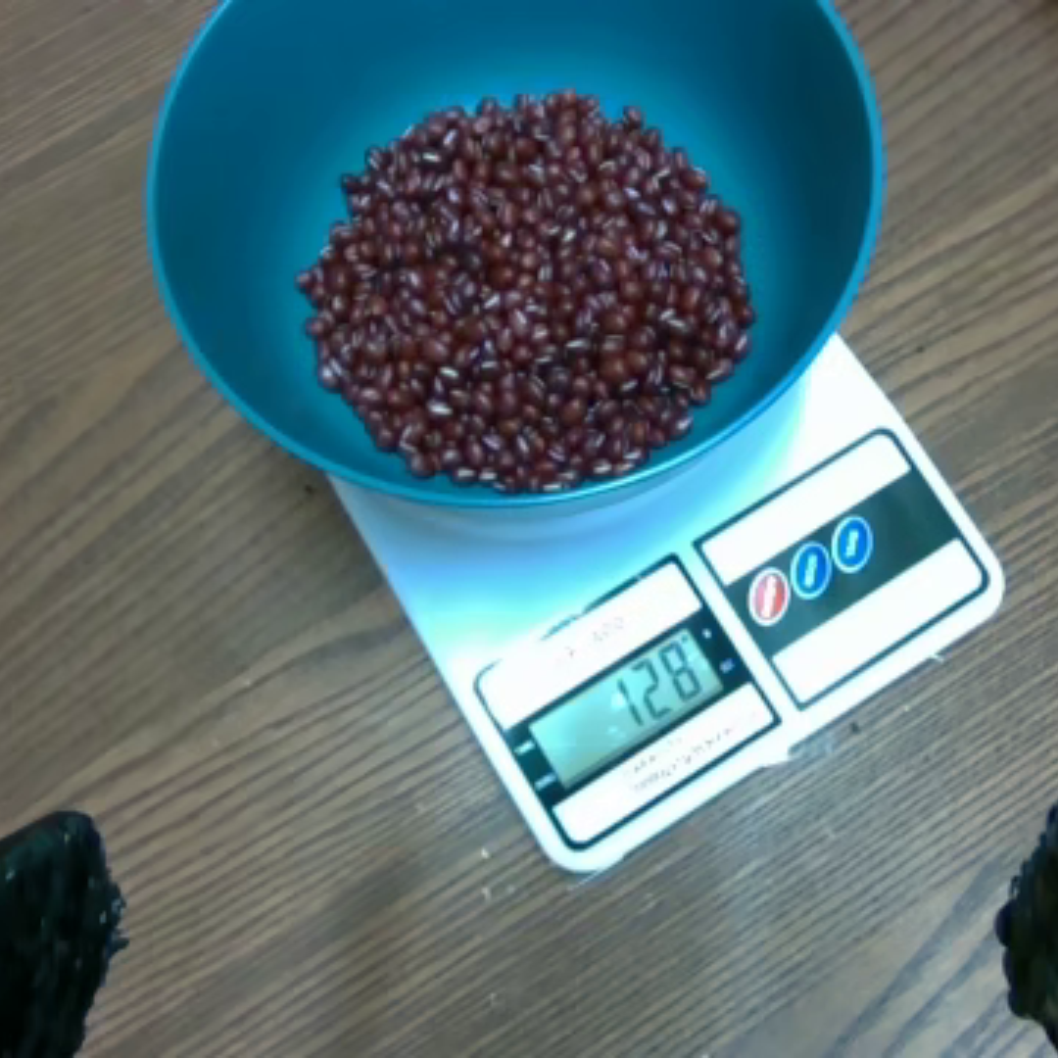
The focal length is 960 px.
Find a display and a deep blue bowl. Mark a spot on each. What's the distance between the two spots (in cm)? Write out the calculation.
Display: pixel (665, 680), depth ≈ 26.5 cm
Deep blue bowl: pixel (312, 77), depth ≈ 25.7 cm
Gap across the image ≈ 19.0 cm
Depth gap = 26.5 − 25.7 = 0.8 cm
Distance = √(gap across the image² + depth gap²) = √(19.0² + 0.8²) = 19.0 cm
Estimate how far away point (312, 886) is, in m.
0.271
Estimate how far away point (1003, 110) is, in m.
0.331
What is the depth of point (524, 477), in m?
0.251
